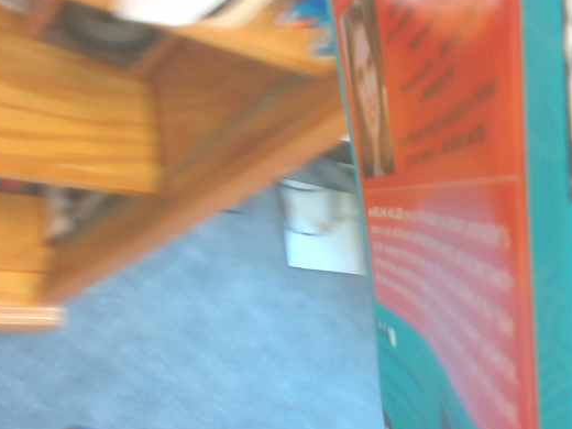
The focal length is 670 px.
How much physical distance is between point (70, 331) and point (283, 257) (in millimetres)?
514

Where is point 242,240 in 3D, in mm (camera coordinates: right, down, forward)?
(-95, 57, 1457)

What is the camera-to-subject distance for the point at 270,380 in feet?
4.540

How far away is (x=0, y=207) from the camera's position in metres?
1.101

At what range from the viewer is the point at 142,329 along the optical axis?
124.1 centimetres

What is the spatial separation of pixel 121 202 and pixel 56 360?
1.204 ft

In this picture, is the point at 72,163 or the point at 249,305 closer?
the point at 72,163

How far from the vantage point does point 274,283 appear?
58.00 inches

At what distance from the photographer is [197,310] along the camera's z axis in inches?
52.29

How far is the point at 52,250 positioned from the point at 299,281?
0.601m

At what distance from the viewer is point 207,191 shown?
2.495ft

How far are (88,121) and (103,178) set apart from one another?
73 millimetres

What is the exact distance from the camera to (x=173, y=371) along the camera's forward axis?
1252 millimetres

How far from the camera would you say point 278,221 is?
1.540 metres

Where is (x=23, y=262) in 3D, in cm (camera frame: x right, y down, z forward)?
(-42.3, 7.7, 109.7)

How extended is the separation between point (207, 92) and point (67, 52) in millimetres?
184

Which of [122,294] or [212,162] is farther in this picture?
[122,294]

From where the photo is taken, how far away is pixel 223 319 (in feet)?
4.463

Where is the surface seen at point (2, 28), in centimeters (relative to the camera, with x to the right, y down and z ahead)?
(-32.5, -21.5, 78.2)

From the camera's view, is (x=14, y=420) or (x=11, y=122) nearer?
(x=11, y=122)

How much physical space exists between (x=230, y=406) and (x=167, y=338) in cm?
18.4
